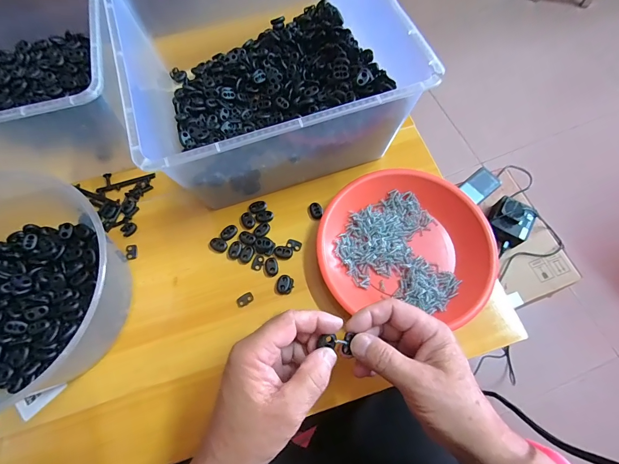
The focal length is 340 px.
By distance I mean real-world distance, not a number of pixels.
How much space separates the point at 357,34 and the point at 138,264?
40.6cm

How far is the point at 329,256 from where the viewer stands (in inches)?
15.12

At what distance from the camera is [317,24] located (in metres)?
0.476

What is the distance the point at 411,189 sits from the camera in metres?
0.418

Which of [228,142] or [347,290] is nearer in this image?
[228,142]

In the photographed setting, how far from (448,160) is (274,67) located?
777mm

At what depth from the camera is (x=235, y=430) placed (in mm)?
233

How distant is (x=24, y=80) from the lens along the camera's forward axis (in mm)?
492

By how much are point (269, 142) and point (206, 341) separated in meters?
0.243

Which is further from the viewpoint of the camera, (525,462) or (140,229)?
(140,229)

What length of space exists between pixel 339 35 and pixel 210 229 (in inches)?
12.57

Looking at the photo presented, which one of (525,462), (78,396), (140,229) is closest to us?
(525,462)

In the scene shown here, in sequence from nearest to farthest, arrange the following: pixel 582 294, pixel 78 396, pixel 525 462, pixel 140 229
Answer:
pixel 525 462 < pixel 78 396 < pixel 140 229 < pixel 582 294

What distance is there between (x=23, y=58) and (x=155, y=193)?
315 millimetres

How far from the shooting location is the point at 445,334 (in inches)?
10.76

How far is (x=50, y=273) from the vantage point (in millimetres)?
376

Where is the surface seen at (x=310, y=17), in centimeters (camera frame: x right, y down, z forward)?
(0.1, -31.0, 48.7)

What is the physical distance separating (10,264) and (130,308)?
0.140 m

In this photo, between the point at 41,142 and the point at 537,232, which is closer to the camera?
the point at 41,142

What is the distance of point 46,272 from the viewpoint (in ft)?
1.235

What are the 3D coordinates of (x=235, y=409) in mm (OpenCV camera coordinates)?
(-51, 124, 235)

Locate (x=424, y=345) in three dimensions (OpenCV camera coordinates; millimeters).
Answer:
(93, 92, 273)

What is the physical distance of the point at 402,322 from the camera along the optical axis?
28.2 cm
